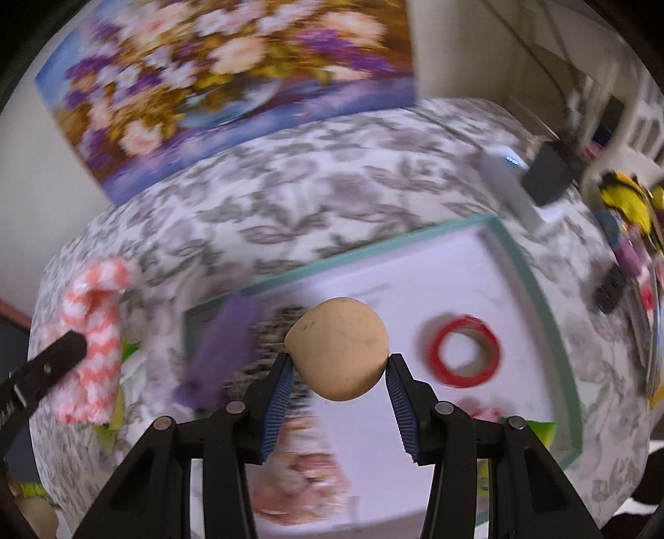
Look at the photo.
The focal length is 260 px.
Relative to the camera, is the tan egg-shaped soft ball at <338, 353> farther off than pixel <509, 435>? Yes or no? yes
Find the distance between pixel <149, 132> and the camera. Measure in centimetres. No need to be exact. 26 cm
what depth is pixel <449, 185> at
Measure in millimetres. 242 mm
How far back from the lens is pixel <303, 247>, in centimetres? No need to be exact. 24 cm
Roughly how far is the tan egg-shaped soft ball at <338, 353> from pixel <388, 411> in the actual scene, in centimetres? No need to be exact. 10 cm
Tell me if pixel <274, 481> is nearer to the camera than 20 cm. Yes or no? yes
